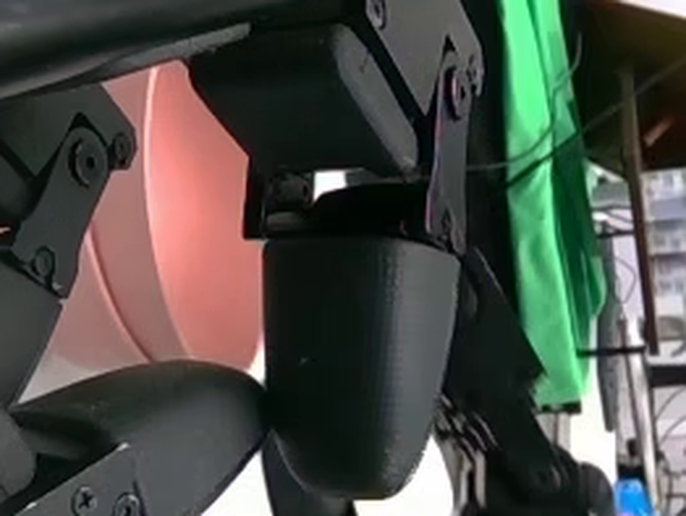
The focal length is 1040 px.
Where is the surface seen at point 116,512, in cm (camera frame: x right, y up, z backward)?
(-2.4, -2.7, -11.0)

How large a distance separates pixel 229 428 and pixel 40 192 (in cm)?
3.8

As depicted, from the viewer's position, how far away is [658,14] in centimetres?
122.9

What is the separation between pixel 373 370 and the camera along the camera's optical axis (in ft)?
0.45

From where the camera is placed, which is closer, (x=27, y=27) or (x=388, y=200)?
(x=27, y=27)

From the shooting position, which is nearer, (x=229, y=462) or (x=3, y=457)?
(x=3, y=457)

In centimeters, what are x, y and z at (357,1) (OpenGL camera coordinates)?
(0.2, 3.0, -12.1)

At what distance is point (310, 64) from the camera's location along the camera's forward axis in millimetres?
120

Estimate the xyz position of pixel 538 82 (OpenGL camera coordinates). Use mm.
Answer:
(196, 177, -1049)

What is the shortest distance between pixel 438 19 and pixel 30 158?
0.187ft

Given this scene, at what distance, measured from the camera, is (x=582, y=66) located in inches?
52.08

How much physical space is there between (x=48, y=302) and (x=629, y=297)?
1.34 metres

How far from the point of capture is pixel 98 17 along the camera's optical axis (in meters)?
0.08

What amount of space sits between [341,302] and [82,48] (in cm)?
6.8

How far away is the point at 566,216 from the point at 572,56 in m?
0.24

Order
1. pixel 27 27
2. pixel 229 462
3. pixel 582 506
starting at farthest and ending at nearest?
pixel 582 506, pixel 229 462, pixel 27 27

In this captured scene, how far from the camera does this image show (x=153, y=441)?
0.383 feet

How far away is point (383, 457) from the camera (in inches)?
5.44

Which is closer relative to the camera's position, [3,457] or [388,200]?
[3,457]

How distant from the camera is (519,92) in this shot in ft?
3.33

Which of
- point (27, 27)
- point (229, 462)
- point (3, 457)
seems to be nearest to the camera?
point (27, 27)

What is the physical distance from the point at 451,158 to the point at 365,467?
0.04 metres

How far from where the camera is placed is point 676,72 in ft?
3.97
